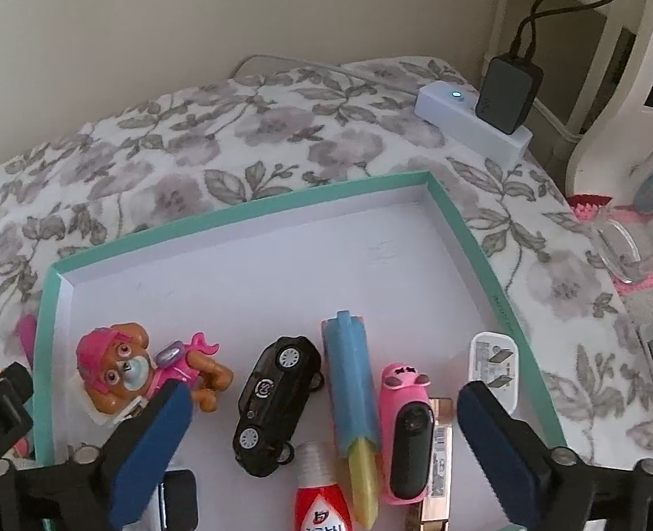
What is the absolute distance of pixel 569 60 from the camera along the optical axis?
320 millimetres

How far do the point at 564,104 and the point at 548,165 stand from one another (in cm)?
8.4

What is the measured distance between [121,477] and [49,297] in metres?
0.205

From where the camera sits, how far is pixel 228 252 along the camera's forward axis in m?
0.238

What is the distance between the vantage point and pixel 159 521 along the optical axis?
0.389 feet

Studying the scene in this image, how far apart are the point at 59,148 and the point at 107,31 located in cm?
16.2

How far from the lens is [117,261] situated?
22.4cm

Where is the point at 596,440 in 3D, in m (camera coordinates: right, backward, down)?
(0.181, -0.160, 0.113)

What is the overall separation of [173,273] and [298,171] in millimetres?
130

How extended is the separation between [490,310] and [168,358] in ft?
0.609

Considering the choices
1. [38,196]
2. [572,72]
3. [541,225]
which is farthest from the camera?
[572,72]

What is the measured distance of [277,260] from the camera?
9.23 inches

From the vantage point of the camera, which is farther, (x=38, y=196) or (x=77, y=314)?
(x=38, y=196)

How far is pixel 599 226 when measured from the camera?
257mm

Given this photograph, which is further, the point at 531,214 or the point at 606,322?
the point at 531,214

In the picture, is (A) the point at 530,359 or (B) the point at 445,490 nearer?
(B) the point at 445,490

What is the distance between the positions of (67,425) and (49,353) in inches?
2.00

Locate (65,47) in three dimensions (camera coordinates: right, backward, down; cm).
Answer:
(-33.2, -29.1, -28.8)

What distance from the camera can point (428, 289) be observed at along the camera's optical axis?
0.729 feet

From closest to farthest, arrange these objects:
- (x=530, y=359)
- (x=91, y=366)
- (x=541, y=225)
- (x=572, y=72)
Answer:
(x=91, y=366) → (x=530, y=359) → (x=541, y=225) → (x=572, y=72)

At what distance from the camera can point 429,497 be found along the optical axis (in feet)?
0.448

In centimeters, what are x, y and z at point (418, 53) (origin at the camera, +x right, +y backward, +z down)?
(13.4, -43.6, -31.1)

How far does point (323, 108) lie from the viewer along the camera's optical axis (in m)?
0.337
